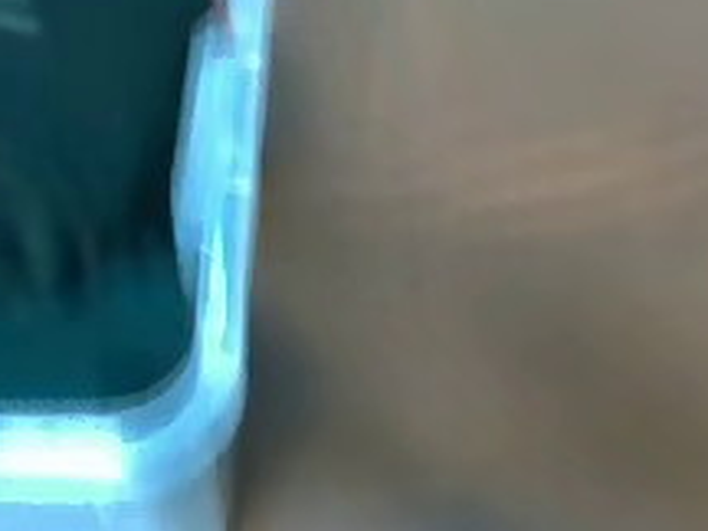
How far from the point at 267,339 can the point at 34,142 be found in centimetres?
14.5

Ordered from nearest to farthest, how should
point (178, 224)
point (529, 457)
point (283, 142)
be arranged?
point (178, 224) < point (529, 457) < point (283, 142)

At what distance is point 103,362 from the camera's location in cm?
27.2

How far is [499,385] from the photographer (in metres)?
0.398

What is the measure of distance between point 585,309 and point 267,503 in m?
0.145

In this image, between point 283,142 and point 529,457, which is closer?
point 529,457

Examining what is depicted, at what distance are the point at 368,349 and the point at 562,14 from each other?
21.8 centimetres

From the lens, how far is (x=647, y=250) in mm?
436

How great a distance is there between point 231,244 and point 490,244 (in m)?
0.180

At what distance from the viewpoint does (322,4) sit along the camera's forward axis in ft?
1.760

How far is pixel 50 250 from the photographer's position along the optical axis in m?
0.285

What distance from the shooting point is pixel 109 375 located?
26.8cm

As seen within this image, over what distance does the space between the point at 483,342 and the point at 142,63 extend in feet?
0.543

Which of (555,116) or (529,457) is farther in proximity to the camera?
(555,116)

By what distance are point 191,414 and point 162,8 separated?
0.164m

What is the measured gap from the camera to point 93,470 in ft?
0.824

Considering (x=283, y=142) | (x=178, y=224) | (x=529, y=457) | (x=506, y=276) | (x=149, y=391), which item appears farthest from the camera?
(x=283, y=142)

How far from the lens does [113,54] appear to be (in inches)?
13.19

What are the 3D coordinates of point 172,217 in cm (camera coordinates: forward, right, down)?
(31.3, -5.4, -1.4)

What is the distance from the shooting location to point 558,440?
0.383 m

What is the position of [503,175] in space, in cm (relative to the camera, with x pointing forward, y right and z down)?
(46.2, 6.4, -3.9)

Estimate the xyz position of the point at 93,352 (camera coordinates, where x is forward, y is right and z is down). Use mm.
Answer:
(275, -68, 23)

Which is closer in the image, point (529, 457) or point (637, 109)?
point (529, 457)
